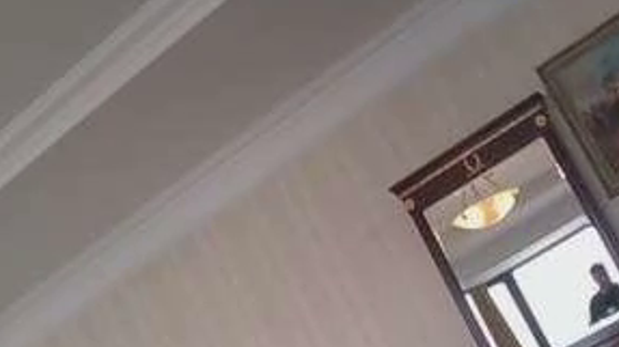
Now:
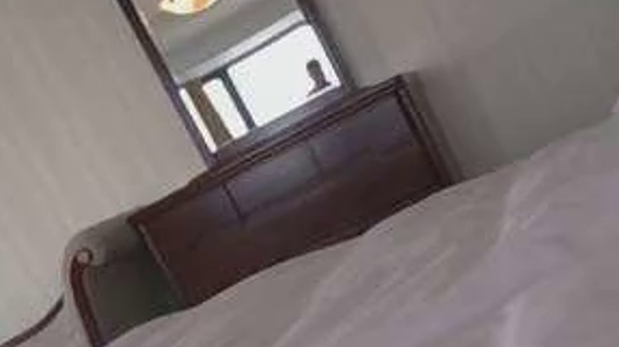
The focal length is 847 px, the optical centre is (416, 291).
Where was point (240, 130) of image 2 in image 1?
[530, 344]
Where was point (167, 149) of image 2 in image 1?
out of view
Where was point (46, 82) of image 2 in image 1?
[353, 309]
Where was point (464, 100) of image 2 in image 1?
out of view
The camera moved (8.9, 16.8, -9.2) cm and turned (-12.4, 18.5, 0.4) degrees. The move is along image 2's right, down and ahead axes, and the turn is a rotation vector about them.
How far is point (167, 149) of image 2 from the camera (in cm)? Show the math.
Match in image 1: out of view, so can't triangulate
Estimated depth ≈ 356.1 cm
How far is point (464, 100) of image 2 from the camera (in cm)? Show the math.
Match in image 1: out of view, so can't triangulate
Estimated depth ≈ 341.2 cm
